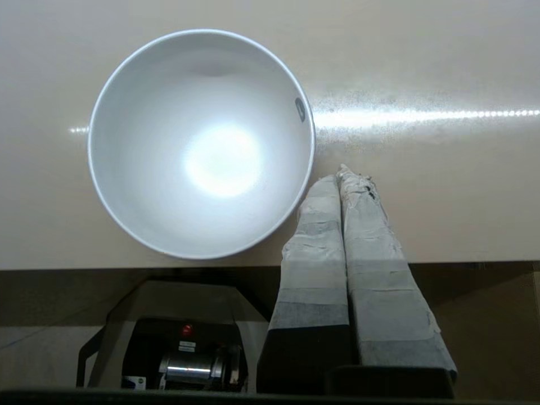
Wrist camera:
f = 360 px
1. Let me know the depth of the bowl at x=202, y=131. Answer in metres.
0.229 metres.
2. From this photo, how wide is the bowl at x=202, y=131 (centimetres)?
11.3 centimetres.
